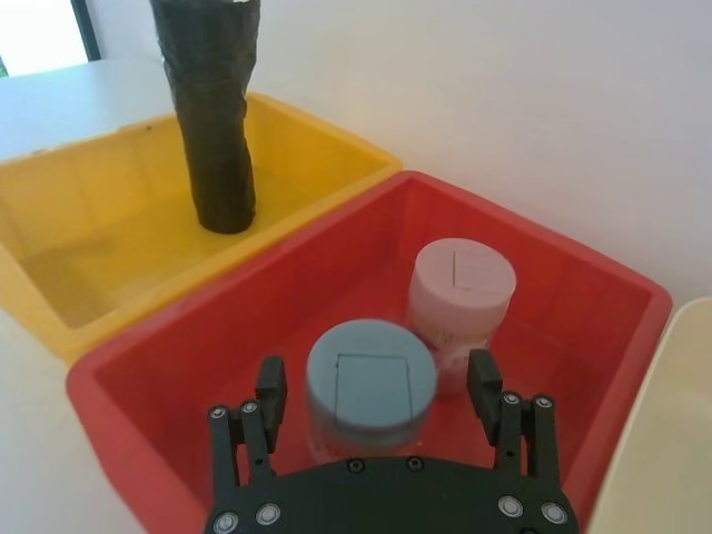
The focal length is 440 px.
Between the garbage bag and the matt blue lid, which is nearer the lens?
a) the garbage bag b) the matt blue lid
b
From this vantage point, how far off is the yellow bin at (89, 213)?
a) 166.0 centimetres b) 32.9 centimetres c) 96.8 centimetres d) 56.5 centimetres
b
Would the matt blue lid make it through a 10 centimetres-wide passage?
a) No b) Yes
b
If you measured straight from the matt blue lid at (371, 384) to the garbage bag at (215, 110) with a ruler, what would you get?
a) 42.3 centimetres b) 20.7 centimetres
b
how far away is the red bin at (167, 368) from the camera in this shot
a) 20.5 centimetres b) 53.3 centimetres c) 12.7 centimetres d) 33.1 centimetres
a
